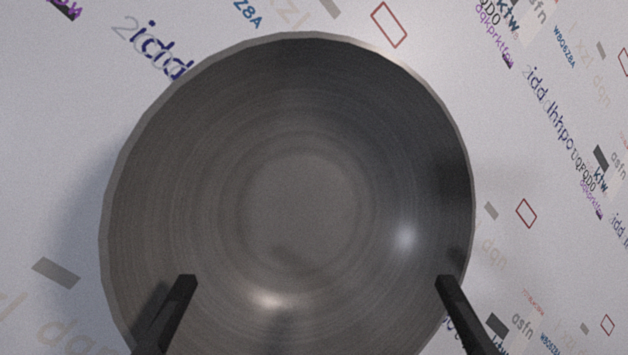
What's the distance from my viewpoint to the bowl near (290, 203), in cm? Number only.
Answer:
17
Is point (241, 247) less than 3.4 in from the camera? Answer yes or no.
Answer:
no
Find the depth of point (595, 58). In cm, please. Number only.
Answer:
28
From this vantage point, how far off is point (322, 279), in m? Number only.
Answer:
0.18
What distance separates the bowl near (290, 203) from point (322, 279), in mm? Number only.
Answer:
60
